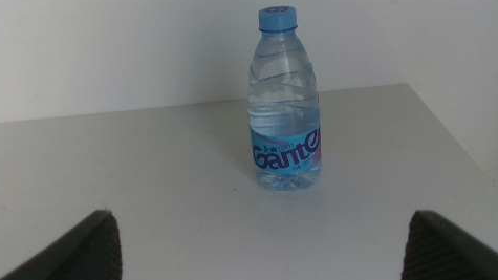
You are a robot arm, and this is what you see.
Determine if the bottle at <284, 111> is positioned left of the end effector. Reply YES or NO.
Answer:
NO.
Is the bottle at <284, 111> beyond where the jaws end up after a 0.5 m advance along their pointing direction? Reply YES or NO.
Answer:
NO.
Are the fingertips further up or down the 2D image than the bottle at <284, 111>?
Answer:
Down.
